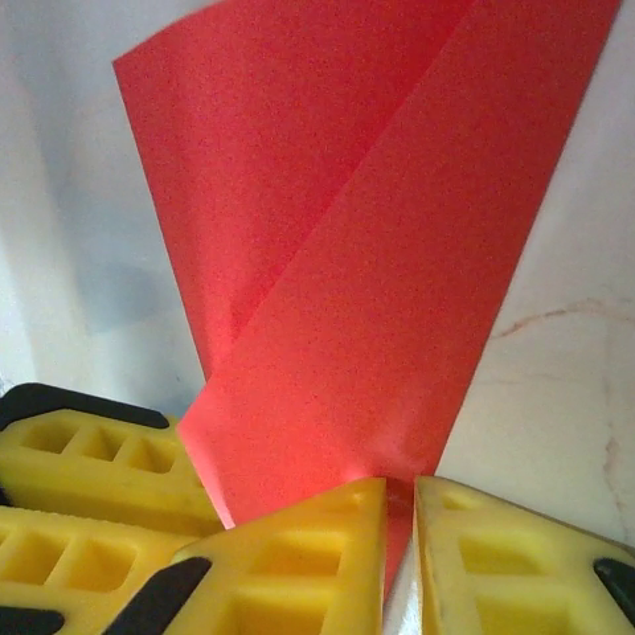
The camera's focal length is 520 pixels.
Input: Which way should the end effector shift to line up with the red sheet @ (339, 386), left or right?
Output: left
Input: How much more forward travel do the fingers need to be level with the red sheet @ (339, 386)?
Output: 0.2 inches
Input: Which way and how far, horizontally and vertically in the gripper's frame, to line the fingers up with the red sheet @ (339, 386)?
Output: left: 0.4 inches / up: 0.8 inches
